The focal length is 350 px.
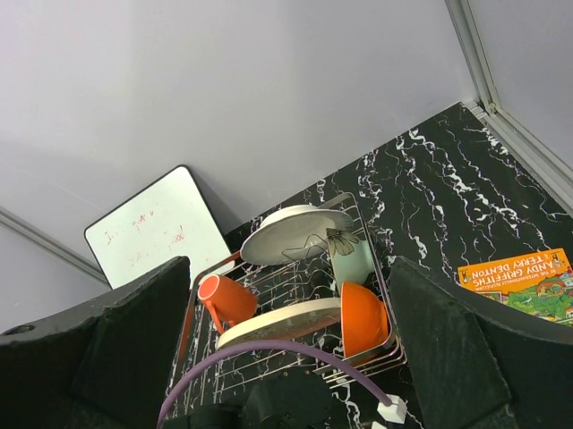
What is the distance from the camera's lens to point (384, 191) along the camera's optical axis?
75.5 centimetres

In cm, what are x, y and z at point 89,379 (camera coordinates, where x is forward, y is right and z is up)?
(7.6, -4.4, -3.5)

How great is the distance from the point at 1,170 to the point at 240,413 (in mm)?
913

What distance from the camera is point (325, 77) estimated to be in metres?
0.752

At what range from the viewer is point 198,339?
82.0 centimetres

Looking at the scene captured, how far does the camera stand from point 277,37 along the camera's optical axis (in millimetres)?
696

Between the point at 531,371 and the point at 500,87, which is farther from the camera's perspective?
the point at 500,87

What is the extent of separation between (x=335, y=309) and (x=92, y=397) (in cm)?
42.6

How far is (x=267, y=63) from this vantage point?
28.63 inches

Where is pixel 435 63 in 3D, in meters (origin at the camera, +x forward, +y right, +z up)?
(0.741, 0.310, 0.330)

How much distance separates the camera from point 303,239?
66.0 centimetres

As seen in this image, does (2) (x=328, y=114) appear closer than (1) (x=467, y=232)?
No

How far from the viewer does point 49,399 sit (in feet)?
0.212

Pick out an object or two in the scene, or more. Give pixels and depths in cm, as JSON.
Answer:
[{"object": "mug", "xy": [229, 299], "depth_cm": 68.8}]

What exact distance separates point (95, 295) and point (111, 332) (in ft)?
3.900

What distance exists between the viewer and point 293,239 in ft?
2.128

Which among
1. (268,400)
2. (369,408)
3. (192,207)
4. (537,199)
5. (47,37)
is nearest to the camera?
(268,400)

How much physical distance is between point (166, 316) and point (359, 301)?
14.69 inches
